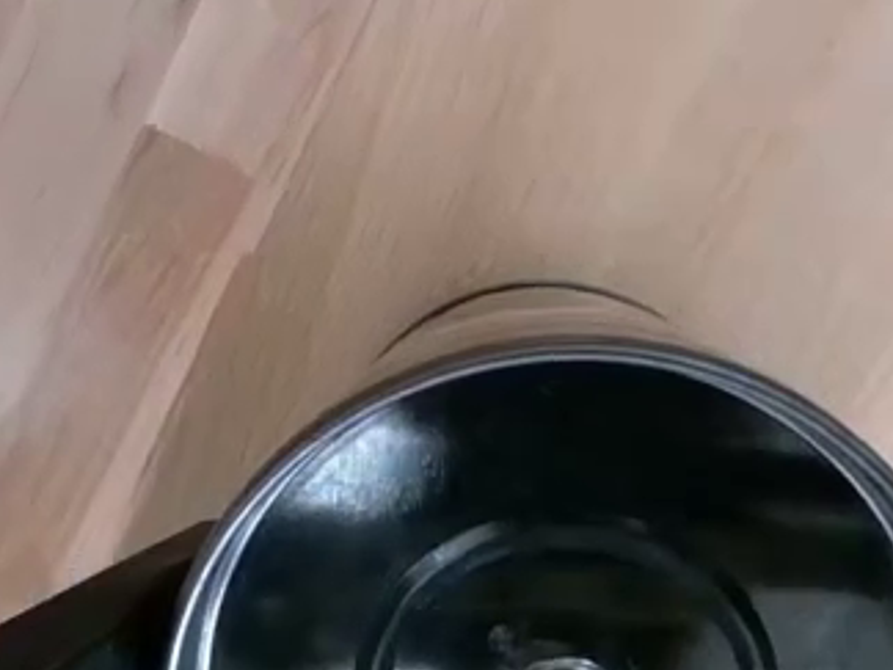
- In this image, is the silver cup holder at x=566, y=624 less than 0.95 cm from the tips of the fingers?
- nope
